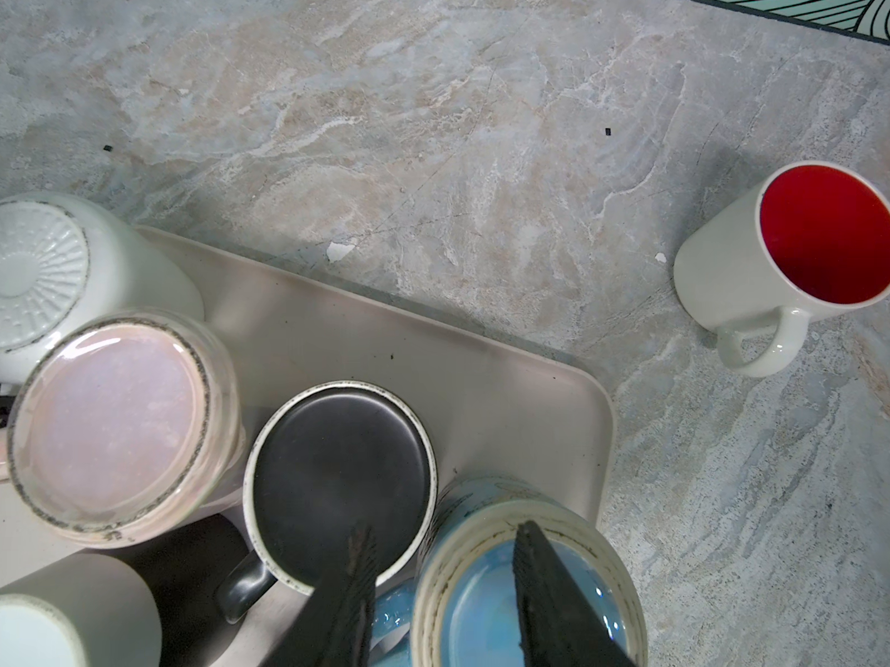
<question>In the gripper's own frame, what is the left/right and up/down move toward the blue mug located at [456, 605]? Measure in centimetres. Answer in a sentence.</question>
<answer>Aligning the claw with the blue mug located at [456, 605] in gripper coordinates takes 0.5 centimeters to the right and 5.3 centimeters down.</answer>
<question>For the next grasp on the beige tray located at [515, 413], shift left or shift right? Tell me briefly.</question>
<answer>Right, I think.</answer>
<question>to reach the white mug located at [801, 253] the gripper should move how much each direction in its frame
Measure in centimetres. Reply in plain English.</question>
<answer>24.7 centimeters to the right, 1.7 centimeters up and 19.2 centimeters forward in the gripper frame.</answer>
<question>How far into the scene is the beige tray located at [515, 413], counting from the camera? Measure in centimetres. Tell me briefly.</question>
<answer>Somewhere near 26.3 centimeters.</answer>
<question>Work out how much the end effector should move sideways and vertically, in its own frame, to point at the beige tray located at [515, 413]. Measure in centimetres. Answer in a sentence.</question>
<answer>The alignment correction needed for the beige tray located at [515, 413] in the end effector's frame is 5.2 centimeters to the right and 7.8 centimeters down.</answer>
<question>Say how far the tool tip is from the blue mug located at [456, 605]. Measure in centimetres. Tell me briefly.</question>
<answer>5.6 centimeters in a straight line.</answer>
